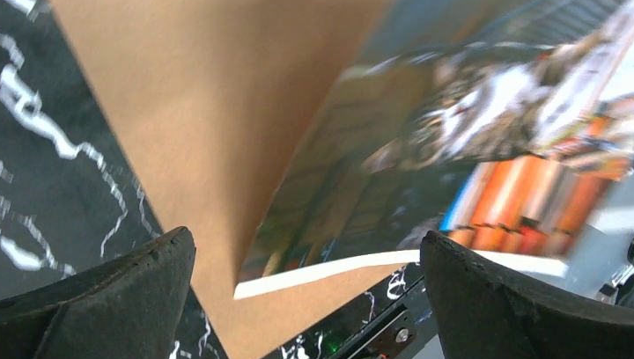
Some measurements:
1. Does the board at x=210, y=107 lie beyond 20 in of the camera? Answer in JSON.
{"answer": false}
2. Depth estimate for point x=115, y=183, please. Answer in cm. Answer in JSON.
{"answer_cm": 22.9}
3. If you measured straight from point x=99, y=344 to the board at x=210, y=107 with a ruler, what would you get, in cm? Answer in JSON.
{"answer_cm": 18.2}
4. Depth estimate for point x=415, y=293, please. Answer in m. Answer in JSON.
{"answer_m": 0.460}
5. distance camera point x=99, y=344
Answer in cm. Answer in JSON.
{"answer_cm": 8.2}
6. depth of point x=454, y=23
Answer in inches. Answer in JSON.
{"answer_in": 7.6}
